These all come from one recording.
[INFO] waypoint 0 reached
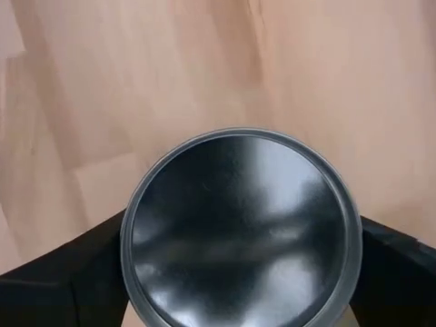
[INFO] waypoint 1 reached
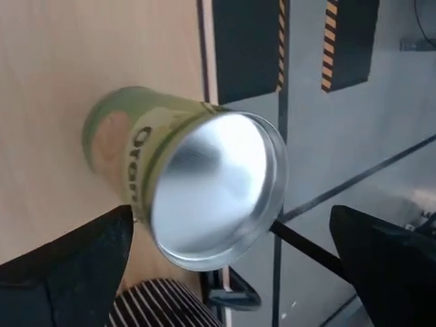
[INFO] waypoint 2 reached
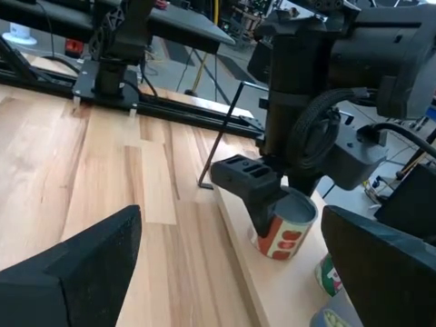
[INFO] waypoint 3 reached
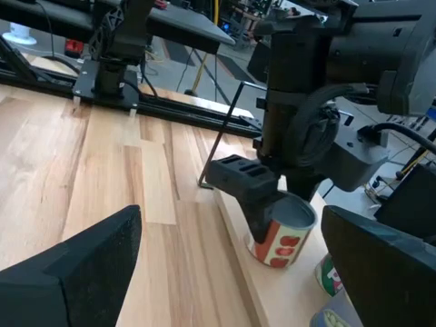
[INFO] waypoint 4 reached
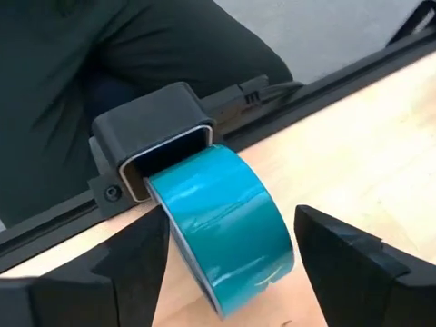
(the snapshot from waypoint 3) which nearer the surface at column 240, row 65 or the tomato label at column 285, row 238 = The tomato label at column 285, row 238.
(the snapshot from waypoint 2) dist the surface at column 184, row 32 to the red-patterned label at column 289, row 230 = 80 centimeters.
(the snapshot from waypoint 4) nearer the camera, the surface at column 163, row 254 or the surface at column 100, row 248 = The surface at column 100, row 248.
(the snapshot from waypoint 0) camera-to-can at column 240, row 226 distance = 8 centimeters.
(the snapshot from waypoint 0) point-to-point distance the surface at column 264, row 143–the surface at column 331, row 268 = 4 centimeters.
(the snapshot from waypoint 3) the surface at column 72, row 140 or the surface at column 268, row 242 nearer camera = The surface at column 268, row 242.
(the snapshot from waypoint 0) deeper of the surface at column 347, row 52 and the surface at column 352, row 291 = The surface at column 347, row 52.
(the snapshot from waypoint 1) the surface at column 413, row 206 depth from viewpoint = 334 centimeters.
